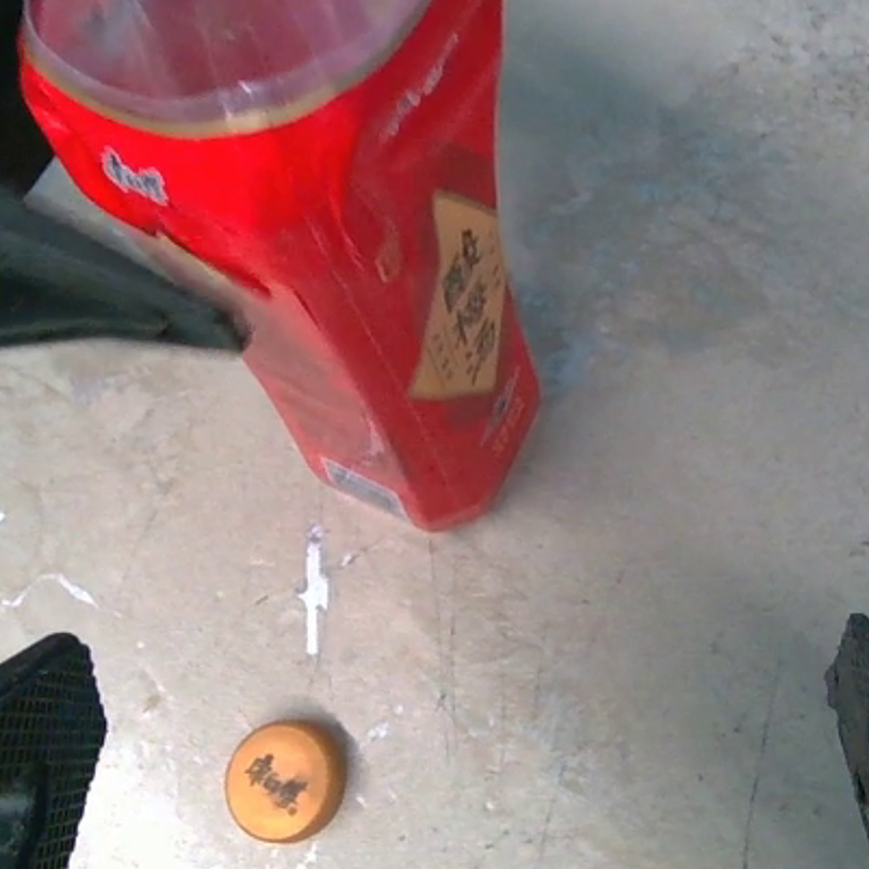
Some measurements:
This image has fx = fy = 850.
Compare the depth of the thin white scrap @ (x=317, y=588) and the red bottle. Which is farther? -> thin white scrap
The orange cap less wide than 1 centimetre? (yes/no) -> no
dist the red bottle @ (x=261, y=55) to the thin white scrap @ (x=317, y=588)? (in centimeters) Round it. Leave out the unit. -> 18
